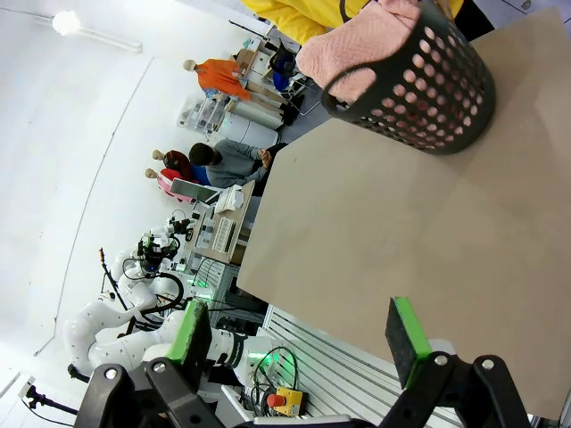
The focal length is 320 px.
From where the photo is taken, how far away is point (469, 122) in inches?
15.67

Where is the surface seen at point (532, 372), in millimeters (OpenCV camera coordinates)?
(269, 167, 250)

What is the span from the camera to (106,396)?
0.254ft

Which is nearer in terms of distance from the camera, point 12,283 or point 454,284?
point 454,284

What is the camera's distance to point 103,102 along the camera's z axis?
13.224 feet

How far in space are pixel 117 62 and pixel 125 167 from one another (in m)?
1.692

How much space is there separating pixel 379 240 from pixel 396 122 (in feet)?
0.806

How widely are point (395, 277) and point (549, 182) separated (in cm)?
29.1

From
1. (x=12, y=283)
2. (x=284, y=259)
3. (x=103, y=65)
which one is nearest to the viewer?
(x=284, y=259)

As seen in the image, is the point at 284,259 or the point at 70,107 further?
the point at 70,107

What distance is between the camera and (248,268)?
119.8 centimetres

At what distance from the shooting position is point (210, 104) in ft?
15.748

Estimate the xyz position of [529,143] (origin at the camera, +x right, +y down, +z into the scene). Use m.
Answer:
(0.331, -0.104, 0.344)

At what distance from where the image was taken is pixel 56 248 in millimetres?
3728

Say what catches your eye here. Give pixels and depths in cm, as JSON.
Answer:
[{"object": "towel", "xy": [361, 49], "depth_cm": 33.2}, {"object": "basket", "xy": [428, 85], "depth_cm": 35.0}]

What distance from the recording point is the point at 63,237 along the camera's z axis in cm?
378.5

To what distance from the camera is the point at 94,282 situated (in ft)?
13.074

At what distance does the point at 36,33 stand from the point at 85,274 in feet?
13.030
